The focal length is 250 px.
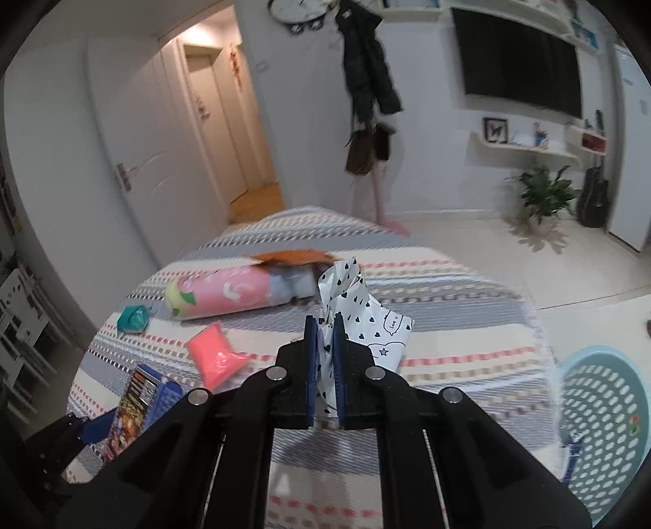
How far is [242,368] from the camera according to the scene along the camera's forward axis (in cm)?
21.0

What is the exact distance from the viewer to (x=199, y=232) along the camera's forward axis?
1956 millimetres

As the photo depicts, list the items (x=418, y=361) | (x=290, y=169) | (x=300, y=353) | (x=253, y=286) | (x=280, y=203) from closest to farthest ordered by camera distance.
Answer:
(x=300, y=353)
(x=418, y=361)
(x=253, y=286)
(x=290, y=169)
(x=280, y=203)

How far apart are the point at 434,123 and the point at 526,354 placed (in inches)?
62.43

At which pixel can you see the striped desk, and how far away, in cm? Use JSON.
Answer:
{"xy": [448, 285], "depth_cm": 24.0}

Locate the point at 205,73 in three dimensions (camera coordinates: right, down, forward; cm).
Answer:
(-143.9, -231.3, 210.0)

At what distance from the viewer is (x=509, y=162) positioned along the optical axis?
1.296 metres

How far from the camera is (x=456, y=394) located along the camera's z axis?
0.218 ft

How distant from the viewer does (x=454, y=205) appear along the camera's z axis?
1.614 metres

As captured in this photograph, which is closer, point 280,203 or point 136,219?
point 136,219

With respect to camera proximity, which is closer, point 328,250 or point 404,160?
point 328,250

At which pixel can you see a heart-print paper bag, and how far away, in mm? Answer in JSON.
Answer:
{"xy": [366, 318], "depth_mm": 155}

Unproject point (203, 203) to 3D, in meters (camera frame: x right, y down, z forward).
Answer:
(-1.082, -0.551, 2.015)

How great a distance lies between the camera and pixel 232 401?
0.228 ft

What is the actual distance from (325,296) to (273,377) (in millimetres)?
68

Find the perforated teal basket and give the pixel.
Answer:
[602,415]

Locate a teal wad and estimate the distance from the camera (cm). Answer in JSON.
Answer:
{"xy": [133, 320], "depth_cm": 25.6}

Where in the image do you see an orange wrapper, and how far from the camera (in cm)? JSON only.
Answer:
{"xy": [293, 257], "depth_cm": 23.6}

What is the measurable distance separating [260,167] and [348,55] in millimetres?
2513

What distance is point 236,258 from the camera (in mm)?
356

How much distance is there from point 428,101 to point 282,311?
1586 millimetres

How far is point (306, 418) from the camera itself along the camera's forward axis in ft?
0.208

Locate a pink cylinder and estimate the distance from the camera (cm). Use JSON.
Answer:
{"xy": [228, 293], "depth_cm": 23.6}
